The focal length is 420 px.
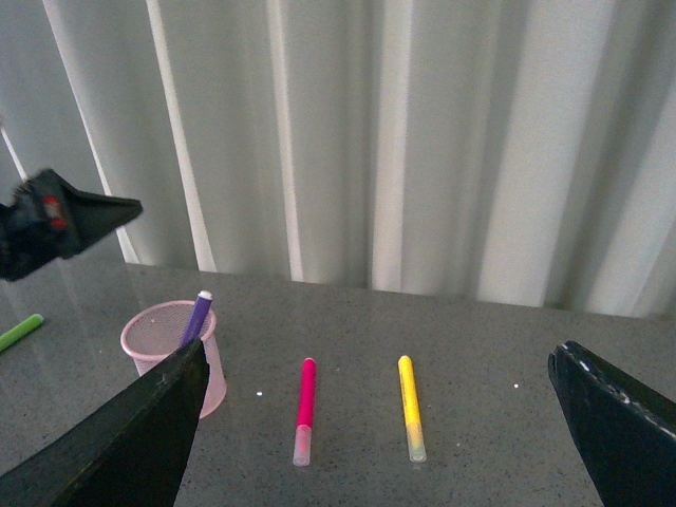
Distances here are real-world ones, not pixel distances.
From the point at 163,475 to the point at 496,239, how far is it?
0.58 meters

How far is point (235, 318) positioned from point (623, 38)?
1.913 ft

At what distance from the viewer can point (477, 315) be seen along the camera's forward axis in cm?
59.7

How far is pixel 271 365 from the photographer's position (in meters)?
0.51

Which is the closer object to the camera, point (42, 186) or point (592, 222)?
point (42, 186)

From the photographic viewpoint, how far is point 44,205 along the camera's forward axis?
31.6cm

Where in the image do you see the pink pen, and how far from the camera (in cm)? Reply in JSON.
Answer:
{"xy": [306, 406], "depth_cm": 44.2}

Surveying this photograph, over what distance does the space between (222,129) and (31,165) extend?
343 mm

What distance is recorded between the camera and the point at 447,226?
0.61 meters

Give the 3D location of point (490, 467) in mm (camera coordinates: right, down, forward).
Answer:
(143, 196, 391)

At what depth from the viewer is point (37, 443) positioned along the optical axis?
42.3 cm

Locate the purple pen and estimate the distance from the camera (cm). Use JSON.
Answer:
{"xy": [198, 318], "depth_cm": 39.5}

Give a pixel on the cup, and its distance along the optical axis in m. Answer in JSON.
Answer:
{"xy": [217, 382], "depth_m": 0.448}

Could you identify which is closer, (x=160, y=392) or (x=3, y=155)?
(x=160, y=392)

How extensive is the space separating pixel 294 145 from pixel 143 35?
248 millimetres

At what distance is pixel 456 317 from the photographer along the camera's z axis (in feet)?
1.95

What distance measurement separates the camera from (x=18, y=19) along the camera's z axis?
565mm

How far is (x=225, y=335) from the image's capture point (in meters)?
0.57

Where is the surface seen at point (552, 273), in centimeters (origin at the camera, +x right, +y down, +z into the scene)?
(31.8, 2.1, 62.1)
